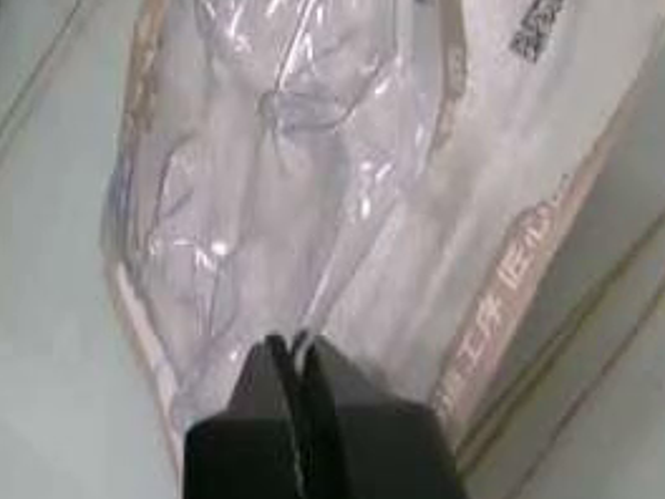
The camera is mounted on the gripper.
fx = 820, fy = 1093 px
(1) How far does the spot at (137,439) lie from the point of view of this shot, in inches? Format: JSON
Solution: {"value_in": 8.1}
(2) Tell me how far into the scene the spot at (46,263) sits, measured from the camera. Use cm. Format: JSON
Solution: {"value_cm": 31.3}
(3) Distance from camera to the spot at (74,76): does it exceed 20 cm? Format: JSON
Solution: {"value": true}
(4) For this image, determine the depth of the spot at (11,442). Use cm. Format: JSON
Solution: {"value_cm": 26.7}
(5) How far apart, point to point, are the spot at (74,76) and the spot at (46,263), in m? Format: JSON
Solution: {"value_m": 0.099}
